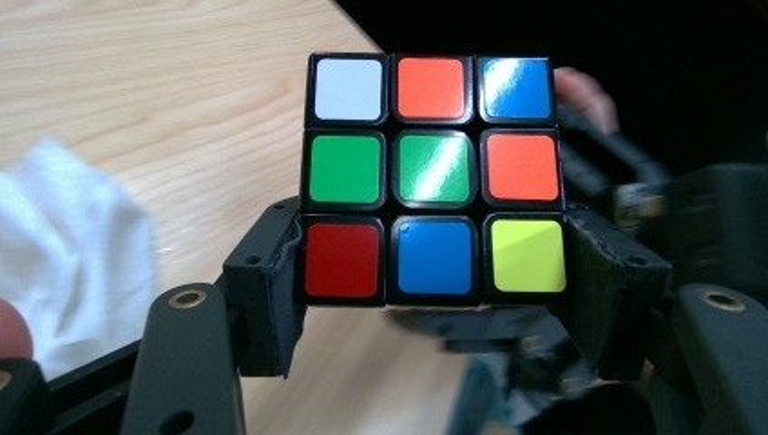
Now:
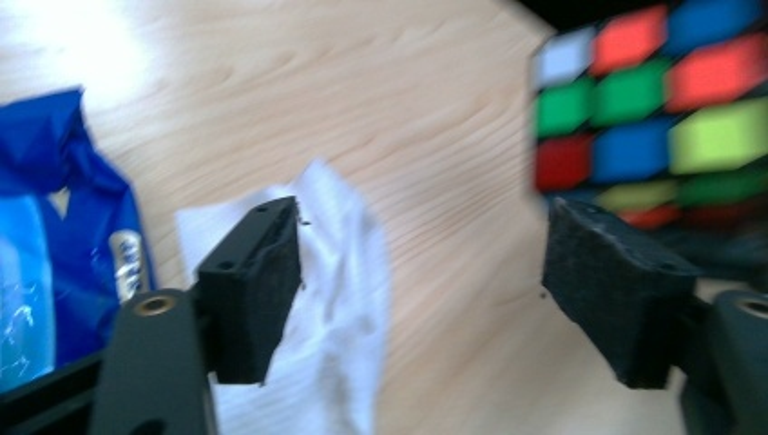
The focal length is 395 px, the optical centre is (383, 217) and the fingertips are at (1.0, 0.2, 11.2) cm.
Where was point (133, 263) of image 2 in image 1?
out of view
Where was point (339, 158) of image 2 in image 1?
[98, 137]
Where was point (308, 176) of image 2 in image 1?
[38, 160]
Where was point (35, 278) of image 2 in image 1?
out of view
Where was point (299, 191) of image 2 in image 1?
[25, 176]
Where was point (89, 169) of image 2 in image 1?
out of view
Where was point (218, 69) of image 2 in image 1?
out of view
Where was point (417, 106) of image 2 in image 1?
[206, 85]
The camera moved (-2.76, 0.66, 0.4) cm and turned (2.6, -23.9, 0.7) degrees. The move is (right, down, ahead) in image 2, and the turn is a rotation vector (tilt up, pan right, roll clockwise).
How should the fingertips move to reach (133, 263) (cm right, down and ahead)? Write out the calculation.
Match in image 1: out of view, so can't triangulate
Depth by eye ~ 13.5 cm
Right of the camera ~ -8.7 cm
Down from the camera ~ 1.6 cm
Offset = (right, down, depth) - fingertips = (-8.7, 1.6, 13.5) - (1.0, 0.2, 11.2) = (-9.7, 1.4, 2.3) cm
Between the fingers? no
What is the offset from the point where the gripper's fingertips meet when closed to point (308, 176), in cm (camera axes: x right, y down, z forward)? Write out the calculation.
Match in image 1: (38, 160)
Lens distortion: small
Corrected for the turn = (38, 160) rotated by (-2.6, 23.9, -0.7) degrees = (261, 191)
Disparity in x = 261 - 308 = -47 px
Pixels from centre = 261 - 383 = -122 px
Depth = (focal length * move right - pixels from centre * move ahead) / disparity = (395 * (-2.76) - (-122) * 0.4) / (-47) = (-1090.2 - (-48.8)) / (-47) = -1041.4 / (-47) = 22.2 cm
Right of the camera = (x - centre x) * depth / focal length = (308 - 383) * 22.2 / 395 = -4.2 cm
Down from the camera = (y - centre y) * depth / focal length = (176 - 217) * 22.2 / 395 = -2.3 cm
Offset = (right, down, depth) - fingertips = (-4.2, -2.3, 22.2) - (1.0, 0.2, 11.2) = (-5.2, -2.5, 11.0) cm
Between the fingers? no
